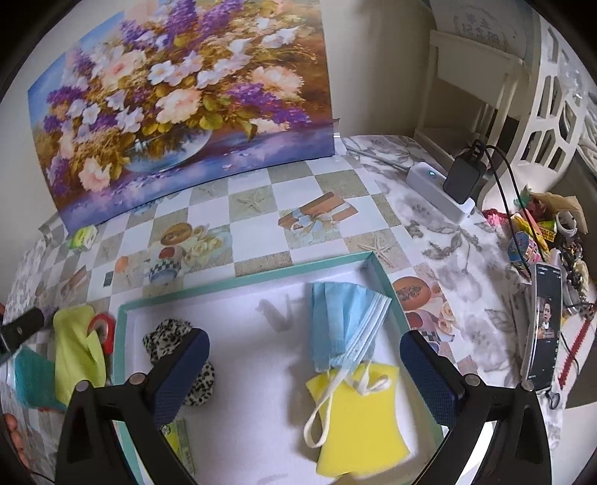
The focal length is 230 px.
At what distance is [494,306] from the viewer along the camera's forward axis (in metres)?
0.21

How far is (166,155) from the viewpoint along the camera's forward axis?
30.1cm

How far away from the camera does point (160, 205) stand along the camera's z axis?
0.33 meters

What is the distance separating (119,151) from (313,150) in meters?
0.35

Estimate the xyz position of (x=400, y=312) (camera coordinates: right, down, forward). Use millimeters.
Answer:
(91, 46, 194)

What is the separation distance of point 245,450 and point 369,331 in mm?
160

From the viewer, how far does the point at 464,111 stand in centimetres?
43.9

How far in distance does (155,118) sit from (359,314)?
0.40 metres

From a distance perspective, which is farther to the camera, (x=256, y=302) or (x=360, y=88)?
(x=360, y=88)

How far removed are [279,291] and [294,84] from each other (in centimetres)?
31.3

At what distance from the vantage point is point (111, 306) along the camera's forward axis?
9.20 inches

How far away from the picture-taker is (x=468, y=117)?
1.492 ft

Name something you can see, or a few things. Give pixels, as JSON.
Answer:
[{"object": "phone", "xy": [544, 331]}]

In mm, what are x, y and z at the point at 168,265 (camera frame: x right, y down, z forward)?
(-176, 3, 266)

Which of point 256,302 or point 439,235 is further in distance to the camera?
point 439,235

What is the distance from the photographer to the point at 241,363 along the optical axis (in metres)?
0.20

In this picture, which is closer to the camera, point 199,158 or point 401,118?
point 199,158

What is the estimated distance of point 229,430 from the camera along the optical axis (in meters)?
0.16
